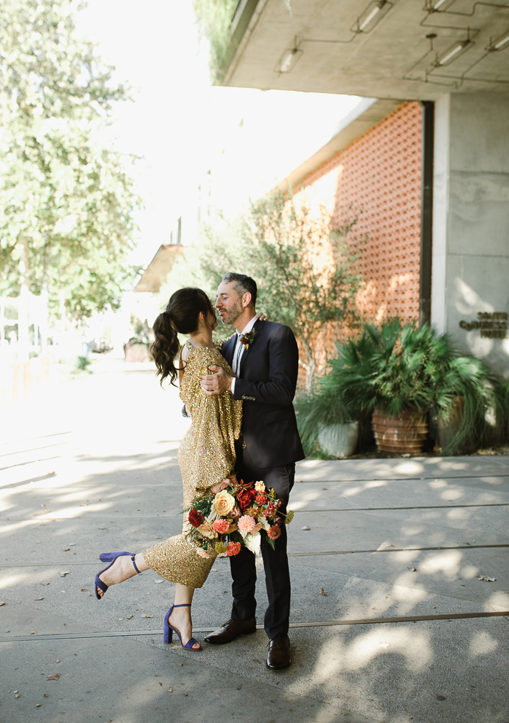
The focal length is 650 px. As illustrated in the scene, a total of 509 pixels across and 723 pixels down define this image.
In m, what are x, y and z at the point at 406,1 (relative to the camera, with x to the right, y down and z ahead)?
(1.71, -4.04, 7.29)

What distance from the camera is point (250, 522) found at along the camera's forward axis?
3.22 meters

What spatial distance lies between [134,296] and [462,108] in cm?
5834

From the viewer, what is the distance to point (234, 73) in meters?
9.42

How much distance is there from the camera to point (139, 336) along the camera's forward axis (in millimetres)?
40344

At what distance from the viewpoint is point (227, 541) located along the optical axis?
11.0ft

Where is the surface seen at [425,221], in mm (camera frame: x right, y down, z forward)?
(2671, -2198, 10180)

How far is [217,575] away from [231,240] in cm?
961

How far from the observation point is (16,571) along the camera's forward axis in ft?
15.1

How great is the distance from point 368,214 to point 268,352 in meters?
9.45

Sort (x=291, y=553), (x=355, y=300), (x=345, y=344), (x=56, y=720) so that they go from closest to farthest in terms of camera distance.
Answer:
(x=56, y=720)
(x=291, y=553)
(x=345, y=344)
(x=355, y=300)

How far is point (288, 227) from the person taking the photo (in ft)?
41.3

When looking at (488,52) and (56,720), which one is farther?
(488,52)

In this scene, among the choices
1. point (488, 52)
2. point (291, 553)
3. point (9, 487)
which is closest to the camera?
point (291, 553)

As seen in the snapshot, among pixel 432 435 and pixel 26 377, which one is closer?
pixel 432 435

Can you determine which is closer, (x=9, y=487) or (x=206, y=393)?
(x=206, y=393)

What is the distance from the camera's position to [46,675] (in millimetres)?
3244

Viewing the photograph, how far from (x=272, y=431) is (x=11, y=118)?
52.8 feet

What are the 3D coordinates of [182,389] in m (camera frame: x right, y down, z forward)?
(-0.37, 0.14, 3.40)

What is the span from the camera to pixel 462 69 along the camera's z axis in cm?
902

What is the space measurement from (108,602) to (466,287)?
24.8ft

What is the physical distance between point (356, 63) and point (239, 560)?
7663 millimetres

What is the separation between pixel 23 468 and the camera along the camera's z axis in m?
8.05
